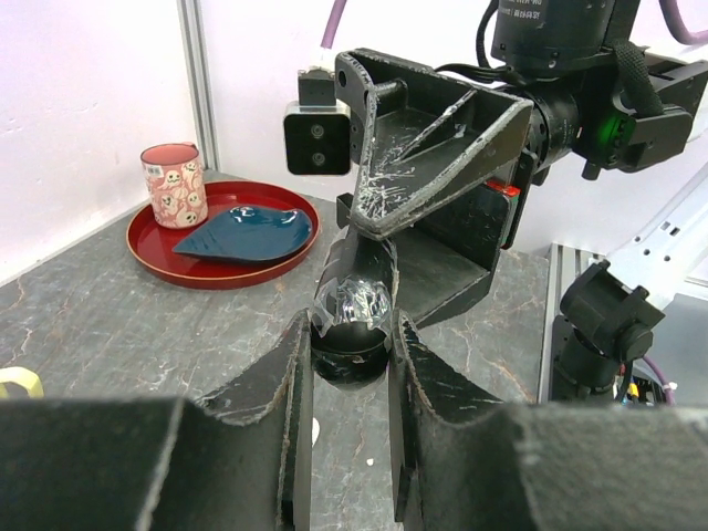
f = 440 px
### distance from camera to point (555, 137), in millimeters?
Maybe 243mm.

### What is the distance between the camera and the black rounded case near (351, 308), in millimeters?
Roughly 119mm from the viewpoint.

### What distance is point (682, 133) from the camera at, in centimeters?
Depth: 25.6cm.

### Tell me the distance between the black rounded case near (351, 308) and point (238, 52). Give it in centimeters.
It's about 82.7cm.

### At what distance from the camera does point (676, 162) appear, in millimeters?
Looks like 637mm.

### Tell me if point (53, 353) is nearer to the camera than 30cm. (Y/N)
N.

